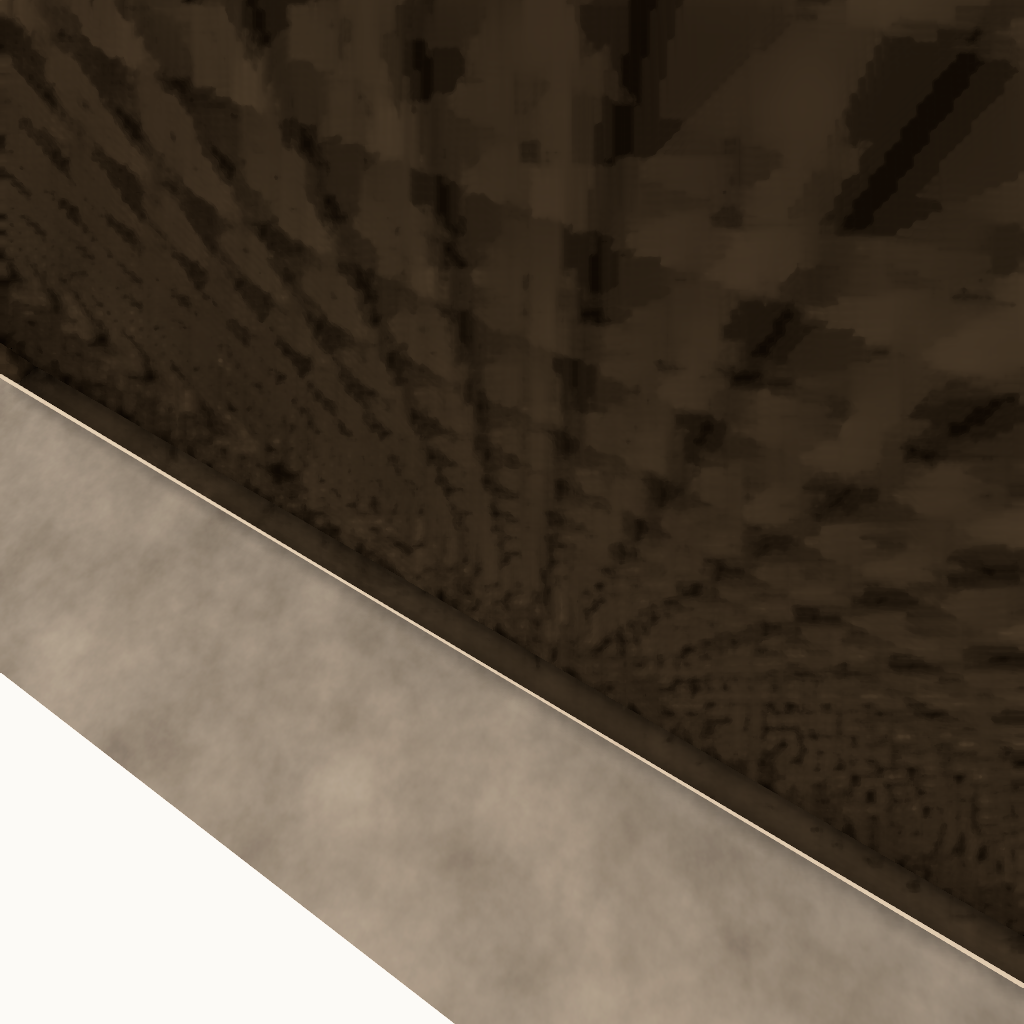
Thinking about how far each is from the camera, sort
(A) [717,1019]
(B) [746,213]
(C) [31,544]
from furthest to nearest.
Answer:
(C) [31,544] → (A) [717,1019] → (B) [746,213]

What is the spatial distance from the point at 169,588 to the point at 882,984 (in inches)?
83.07

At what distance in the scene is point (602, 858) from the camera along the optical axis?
118.6cm

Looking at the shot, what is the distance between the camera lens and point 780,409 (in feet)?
0.438

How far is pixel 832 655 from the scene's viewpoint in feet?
0.869

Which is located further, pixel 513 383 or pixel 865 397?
pixel 513 383

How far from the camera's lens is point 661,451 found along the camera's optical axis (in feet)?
0.593

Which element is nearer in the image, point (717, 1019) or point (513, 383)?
point (513, 383)

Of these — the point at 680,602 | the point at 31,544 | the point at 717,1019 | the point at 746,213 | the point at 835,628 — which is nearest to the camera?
the point at 746,213

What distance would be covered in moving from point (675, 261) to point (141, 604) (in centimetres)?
179.5

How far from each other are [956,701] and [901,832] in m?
0.691

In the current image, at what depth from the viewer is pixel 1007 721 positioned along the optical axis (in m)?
0.225

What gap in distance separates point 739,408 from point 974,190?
0.227ft

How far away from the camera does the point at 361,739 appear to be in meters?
1.294

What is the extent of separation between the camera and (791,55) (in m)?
0.073

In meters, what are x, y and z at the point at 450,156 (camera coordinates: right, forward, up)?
(-0.015, 0.118, 0.089)

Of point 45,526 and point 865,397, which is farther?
point 45,526

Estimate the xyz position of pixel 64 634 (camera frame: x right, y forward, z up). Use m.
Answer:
(-1.330, 1.413, -0.364)

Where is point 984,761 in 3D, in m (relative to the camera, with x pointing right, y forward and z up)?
(0.283, 0.285, -0.149)

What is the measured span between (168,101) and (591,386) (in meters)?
0.166

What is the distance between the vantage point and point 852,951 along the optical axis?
1.111 meters

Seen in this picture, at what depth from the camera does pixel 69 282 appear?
424 millimetres

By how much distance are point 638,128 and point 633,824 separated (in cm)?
144.5
